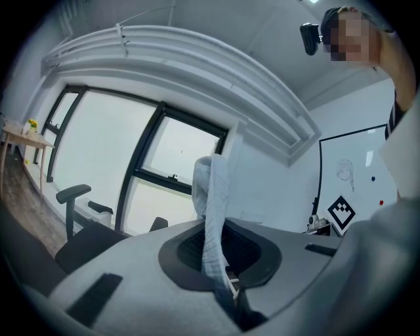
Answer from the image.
What is the distance between the camera and the point at column 197, row 114?
[A] 705 millimetres
[B] 273 millimetres
[C] 439 millimetres
[D] 1134 millimetres
Answer:
D
Based on this photo, what's the distance between the point at column 149, row 168 and the point at column 220, row 113?
[A] 2227 millimetres
[B] 1020 millimetres
[C] 468 millimetres
Answer:
B
Report the depth value at the point at column 237, row 207.
[A] 1863 millimetres
[B] 984 millimetres
Answer:
B
The point at column 237, row 207 to the point at column 212, row 139, how far?
[A] 1554 millimetres
[B] 882 millimetres
[C] 2735 millimetres
Answer:
B
Could you estimate how far the point at column 212, row 139 is from the camera?
[A] 2235 millimetres
[B] 3928 millimetres
[C] 1272 millimetres
Answer:
C
Could you figure out which of the point at column 201, row 152 and the point at column 220, row 113 is farther away?
[A] the point at column 220, row 113
[B] the point at column 201, row 152
Answer:
B
